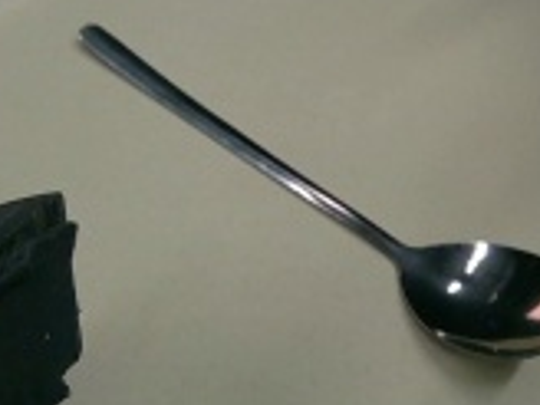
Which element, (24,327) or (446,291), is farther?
(446,291)

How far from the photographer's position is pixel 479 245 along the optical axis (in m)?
0.191

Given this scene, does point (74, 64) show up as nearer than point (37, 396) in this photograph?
No

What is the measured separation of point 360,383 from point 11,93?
142 mm

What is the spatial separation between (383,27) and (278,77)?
0.165 ft

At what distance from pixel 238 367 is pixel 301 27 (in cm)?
13.6

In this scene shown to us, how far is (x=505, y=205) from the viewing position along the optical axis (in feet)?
0.701

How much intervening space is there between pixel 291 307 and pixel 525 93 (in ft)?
0.403

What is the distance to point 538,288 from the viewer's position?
179mm

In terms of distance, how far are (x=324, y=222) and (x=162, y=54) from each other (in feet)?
0.287

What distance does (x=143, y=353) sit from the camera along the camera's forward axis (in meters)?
0.179

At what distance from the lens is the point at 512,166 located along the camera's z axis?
8.84 inches

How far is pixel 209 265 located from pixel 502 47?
0.474ft

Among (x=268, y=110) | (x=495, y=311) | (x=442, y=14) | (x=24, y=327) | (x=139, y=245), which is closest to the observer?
(x=24, y=327)

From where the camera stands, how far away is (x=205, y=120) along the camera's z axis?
0.752ft

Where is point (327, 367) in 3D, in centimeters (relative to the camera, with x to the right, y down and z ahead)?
(1.5, 4.1, 17.8)

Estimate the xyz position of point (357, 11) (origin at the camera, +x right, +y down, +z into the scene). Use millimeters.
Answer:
(34, -73, 271)

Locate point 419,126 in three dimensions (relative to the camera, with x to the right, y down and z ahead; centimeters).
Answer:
(5.0, -2.5, 23.3)

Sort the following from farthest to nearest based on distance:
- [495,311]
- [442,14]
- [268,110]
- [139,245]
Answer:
[442,14], [268,110], [139,245], [495,311]

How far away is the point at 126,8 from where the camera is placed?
0.264 metres

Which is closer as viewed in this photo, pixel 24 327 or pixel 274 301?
pixel 24 327

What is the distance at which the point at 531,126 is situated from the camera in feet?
0.774

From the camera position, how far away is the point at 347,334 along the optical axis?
184 millimetres
